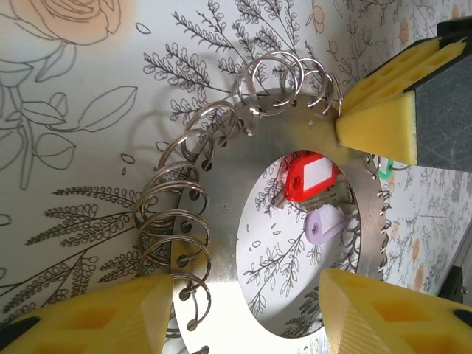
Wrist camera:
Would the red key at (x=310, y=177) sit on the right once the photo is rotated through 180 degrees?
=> No
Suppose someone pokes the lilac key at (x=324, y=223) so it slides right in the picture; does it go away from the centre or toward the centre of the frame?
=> Away from the centre
